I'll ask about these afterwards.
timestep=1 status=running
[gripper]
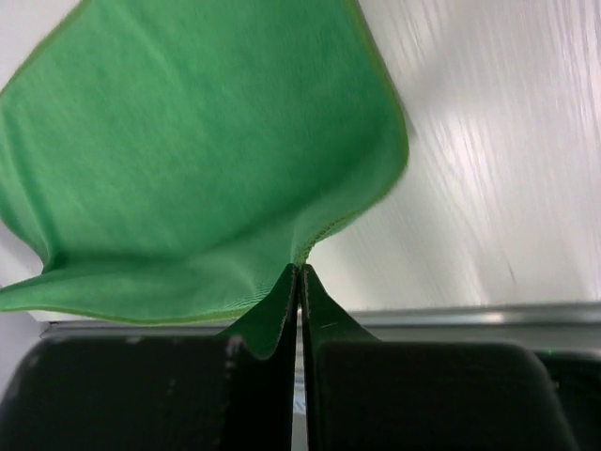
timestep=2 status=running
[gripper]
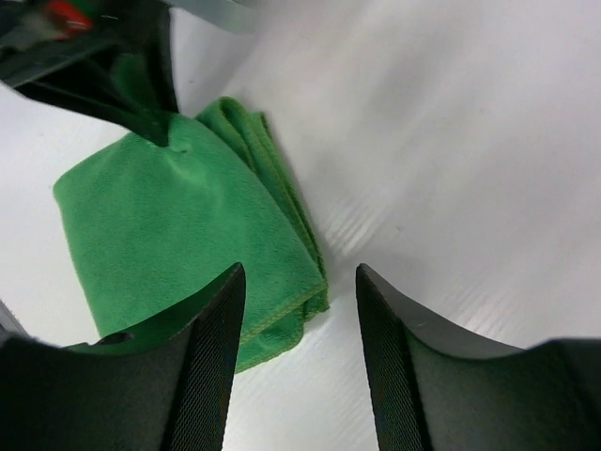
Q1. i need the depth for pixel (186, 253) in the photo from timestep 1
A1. 36.2 centimeters.

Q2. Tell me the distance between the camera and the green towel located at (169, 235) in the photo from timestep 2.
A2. 22.3 centimeters.

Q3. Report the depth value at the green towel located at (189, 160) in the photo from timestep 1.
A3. 29.4 centimeters.

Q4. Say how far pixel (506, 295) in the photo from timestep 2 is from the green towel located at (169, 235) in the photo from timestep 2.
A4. 19.1 centimeters.

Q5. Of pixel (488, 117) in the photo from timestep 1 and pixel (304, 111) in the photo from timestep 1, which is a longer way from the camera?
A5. Pixel (304, 111) in the photo from timestep 1.

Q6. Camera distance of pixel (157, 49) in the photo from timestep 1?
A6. 24.8 centimeters.

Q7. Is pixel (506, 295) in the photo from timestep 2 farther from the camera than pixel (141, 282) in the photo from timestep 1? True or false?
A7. False.

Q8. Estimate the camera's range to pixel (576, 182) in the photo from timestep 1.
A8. 19.3 centimeters.

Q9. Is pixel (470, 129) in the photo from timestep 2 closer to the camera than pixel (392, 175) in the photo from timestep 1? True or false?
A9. True.

